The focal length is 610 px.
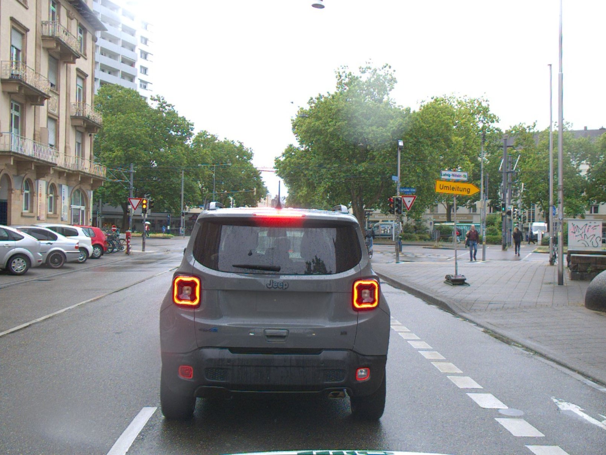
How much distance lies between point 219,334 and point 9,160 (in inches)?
1171

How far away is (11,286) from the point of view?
17088 mm

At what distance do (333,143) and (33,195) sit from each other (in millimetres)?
40888

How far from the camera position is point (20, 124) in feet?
111

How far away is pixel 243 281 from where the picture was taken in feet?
14.2

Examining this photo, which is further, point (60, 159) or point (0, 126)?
point (60, 159)

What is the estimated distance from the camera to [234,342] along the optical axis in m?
4.28

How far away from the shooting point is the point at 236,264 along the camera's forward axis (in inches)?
175

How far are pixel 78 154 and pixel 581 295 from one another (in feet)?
125

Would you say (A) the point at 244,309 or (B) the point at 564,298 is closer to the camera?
(A) the point at 244,309

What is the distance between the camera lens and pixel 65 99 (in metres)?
40.0

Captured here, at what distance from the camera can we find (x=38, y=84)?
33.3 m

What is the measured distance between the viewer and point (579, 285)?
49.8 feet

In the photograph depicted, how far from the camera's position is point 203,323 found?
4341 mm

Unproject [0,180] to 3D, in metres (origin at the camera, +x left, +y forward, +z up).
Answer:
(15.08, 30.69, 2.23)

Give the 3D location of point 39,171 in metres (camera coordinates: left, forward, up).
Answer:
(15.15, 35.37, 3.04)

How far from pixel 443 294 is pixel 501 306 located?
83.7 inches

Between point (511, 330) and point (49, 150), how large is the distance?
3246 cm

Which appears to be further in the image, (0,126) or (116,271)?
(0,126)

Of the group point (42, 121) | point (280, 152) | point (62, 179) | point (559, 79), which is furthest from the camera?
point (280, 152)

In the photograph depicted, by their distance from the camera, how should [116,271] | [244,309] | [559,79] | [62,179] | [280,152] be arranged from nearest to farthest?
[244,309] < [559,79] < [116,271] < [62,179] < [280,152]

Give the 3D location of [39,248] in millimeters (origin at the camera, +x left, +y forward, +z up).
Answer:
(8448, 19802, -657)

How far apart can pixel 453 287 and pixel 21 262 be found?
520 inches
